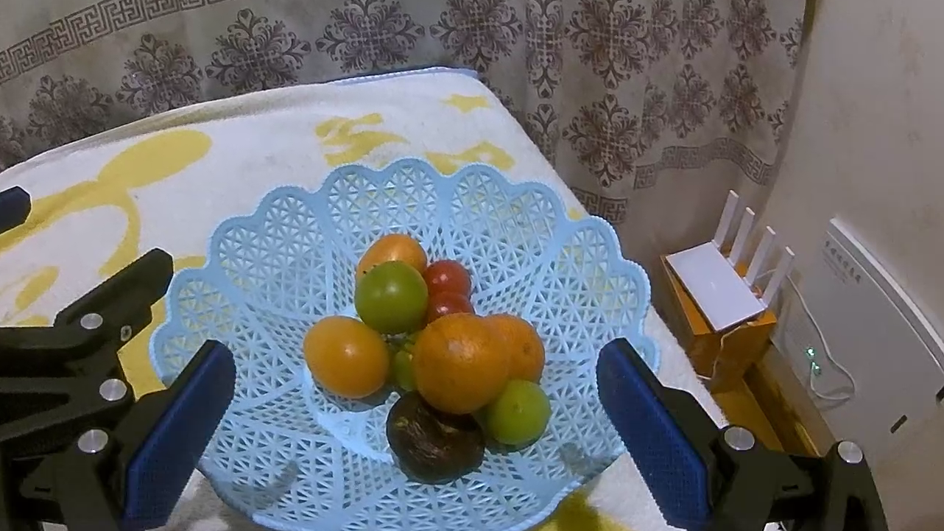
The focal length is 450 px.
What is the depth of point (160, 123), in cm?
51.9
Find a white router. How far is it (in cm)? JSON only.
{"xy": [709, 275], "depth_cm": 80.6}
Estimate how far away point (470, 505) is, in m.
0.136
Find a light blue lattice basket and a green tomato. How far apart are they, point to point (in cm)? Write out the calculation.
Light blue lattice basket: at (304, 462), depth ≈ 16.5 cm
Green tomato: at (389, 295), depth ≈ 19.9 cm
Offset across the image ≈ 7.5 cm
Depth offset = 19.9 - 16.5 = 3.4 cm
Distance = √(offset across the image² + depth offset²) = √(7.5² + 3.4²) = 8.2 cm
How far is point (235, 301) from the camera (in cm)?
21.8
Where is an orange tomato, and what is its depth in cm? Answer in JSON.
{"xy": [344, 355], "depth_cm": 18.6}
